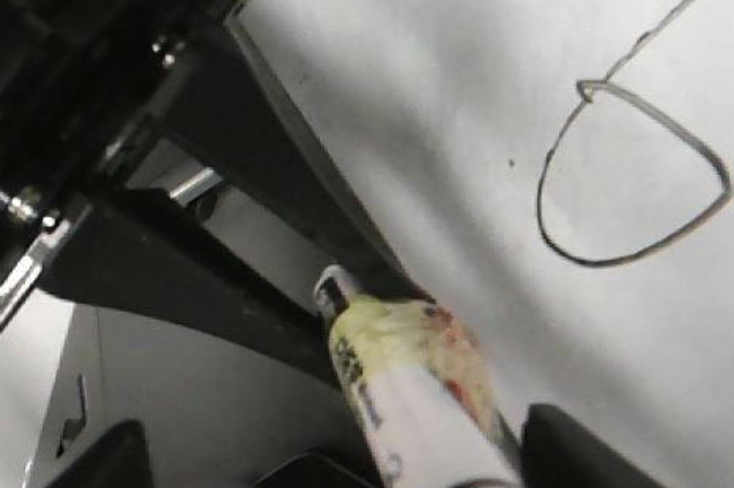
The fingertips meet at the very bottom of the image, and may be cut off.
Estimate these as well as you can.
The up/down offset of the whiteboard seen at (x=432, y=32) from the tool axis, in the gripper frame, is five centimetres up.
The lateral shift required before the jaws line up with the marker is one centimetre to the right.
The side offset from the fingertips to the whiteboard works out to four centimetres to the right.
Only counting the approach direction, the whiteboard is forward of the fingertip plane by nineteen centimetres.
